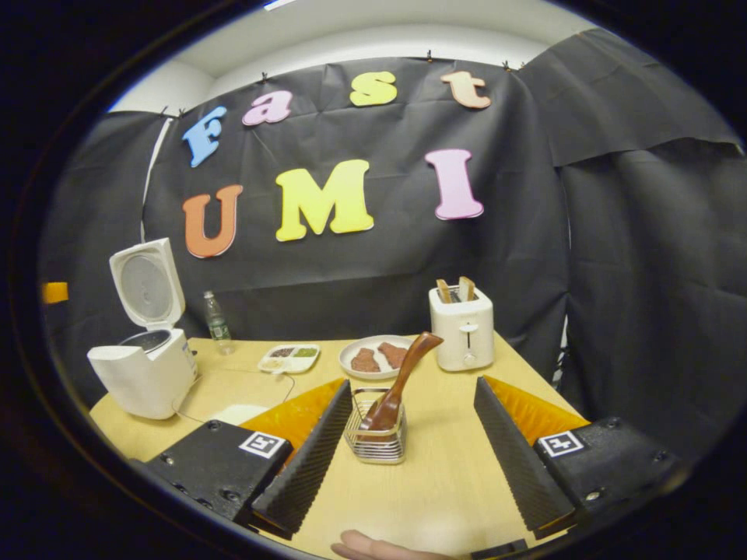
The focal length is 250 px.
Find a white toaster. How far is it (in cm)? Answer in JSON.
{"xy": [459, 317], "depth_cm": 49.3}
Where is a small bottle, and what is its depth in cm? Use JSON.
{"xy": [213, 312], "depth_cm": 58.2}
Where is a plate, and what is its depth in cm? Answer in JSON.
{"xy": [369, 343], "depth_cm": 69.3}
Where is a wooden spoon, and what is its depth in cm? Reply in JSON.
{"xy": [383, 413], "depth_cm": 28.6}
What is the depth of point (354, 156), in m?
0.783
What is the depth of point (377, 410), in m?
0.290
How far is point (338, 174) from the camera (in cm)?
78.4
